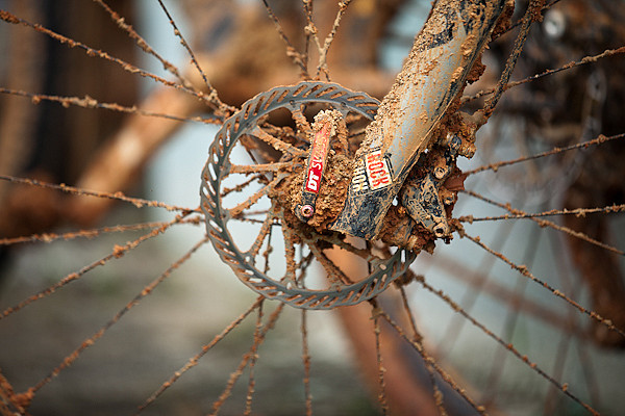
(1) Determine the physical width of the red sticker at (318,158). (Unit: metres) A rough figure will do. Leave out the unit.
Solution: 0.01
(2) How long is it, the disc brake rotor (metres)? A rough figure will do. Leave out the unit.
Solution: 0.17
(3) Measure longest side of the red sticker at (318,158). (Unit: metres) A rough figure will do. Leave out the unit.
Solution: 0.05
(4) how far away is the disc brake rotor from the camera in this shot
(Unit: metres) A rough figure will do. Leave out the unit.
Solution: 0.72
